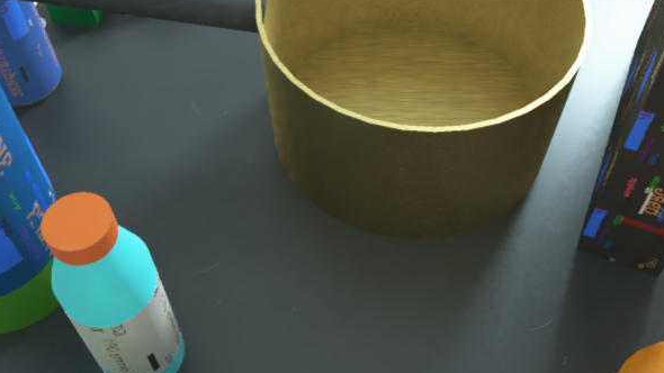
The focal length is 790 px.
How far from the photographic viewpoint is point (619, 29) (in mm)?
615

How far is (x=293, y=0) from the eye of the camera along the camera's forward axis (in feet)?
1.753

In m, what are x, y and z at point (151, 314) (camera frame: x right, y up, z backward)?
(-0.089, -0.063, -0.398)

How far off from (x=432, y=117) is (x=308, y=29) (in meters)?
0.110

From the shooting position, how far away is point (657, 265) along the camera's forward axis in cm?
48.0

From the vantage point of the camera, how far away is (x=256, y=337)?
18.56 inches

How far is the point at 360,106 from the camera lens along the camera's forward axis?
1.861 feet

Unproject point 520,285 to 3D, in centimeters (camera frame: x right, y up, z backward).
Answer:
(11.7, -6.2, -48.8)

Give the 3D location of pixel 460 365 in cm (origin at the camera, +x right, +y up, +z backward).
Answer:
(7.5, -10.4, -46.0)

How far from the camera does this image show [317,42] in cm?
59.0

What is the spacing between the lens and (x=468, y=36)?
0.602 m

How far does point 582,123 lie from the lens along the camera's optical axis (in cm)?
56.1

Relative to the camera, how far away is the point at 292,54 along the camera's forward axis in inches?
22.30
